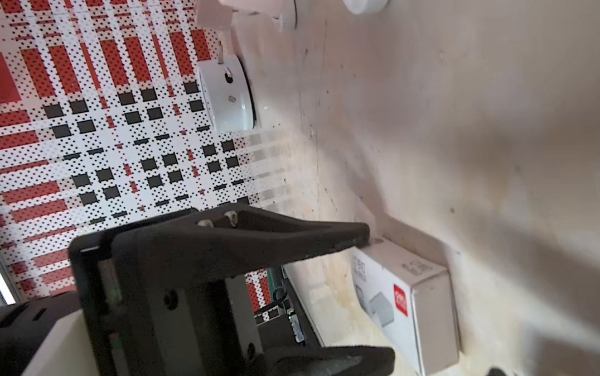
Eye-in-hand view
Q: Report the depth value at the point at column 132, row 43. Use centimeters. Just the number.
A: 71.7
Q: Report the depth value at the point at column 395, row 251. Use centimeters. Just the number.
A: 13.9
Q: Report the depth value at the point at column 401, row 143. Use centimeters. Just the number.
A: 12.4
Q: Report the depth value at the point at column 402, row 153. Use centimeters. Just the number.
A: 12.5
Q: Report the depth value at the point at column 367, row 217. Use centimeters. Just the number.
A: 17.7
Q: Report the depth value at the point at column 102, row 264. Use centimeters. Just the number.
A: 15.4
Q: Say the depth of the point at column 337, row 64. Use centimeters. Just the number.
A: 16.5
